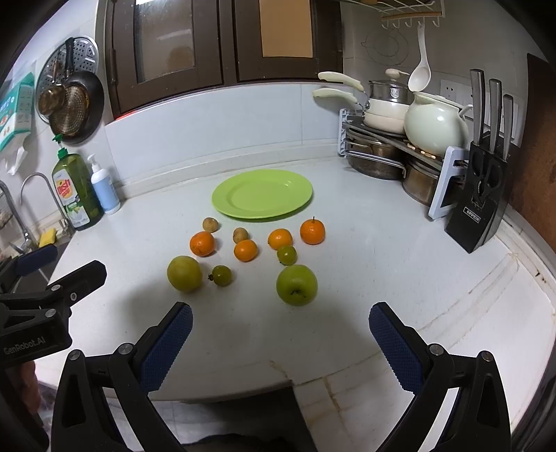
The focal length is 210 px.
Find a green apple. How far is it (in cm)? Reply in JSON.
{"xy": [296, 284], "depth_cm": 24.0}
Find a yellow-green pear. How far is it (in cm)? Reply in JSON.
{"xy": [184, 273], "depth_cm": 25.9}
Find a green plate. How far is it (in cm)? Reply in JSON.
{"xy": [295, 194], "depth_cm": 45.8}
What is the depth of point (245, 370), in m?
0.20
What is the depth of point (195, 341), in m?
0.23
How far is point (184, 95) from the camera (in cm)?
47.7
